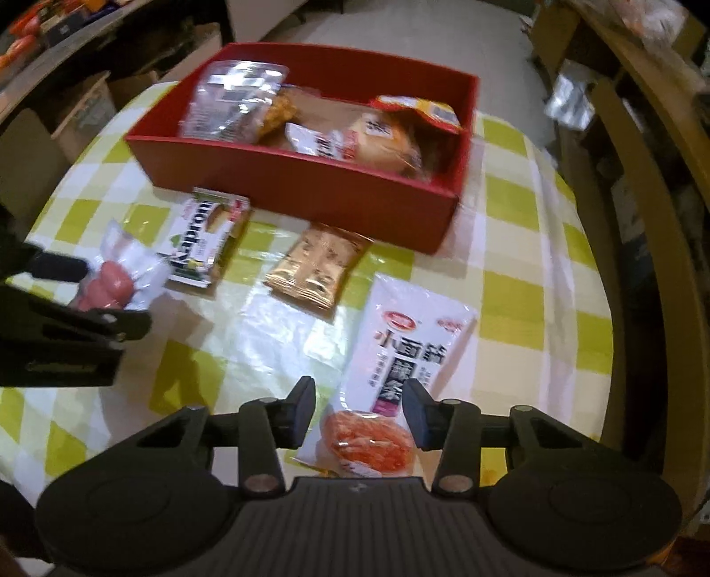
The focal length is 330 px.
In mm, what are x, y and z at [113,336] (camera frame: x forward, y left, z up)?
(127, 118, -15)

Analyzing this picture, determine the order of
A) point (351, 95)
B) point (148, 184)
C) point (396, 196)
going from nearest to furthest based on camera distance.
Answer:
point (396, 196), point (148, 184), point (351, 95)

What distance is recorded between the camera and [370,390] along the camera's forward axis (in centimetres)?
18.7

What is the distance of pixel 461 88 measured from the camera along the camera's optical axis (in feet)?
0.869

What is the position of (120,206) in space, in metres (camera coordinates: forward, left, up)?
(0.261, 0.243, 0.102)

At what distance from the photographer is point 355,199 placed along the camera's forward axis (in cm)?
21.1

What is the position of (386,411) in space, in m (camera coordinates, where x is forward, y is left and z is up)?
(0.179, -0.016, -0.059)

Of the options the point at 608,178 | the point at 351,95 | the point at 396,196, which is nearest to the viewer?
the point at 396,196

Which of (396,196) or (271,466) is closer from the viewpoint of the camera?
(271,466)

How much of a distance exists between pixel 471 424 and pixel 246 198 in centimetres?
23.8

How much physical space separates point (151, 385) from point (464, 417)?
22.1 cm

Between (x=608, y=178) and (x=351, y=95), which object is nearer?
(x=351, y=95)

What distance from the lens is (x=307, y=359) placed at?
0.215 m

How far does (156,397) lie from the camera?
0.662 feet

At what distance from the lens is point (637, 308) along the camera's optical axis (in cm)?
39.0

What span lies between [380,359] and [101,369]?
15.0cm

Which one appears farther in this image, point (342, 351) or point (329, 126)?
point (329, 126)

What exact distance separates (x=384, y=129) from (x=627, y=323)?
18.08 inches

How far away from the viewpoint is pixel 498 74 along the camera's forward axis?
2.768ft

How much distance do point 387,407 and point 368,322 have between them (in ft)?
0.177

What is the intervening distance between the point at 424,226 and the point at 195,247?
16.9cm

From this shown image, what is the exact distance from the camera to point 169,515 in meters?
0.041

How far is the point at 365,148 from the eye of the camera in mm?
227
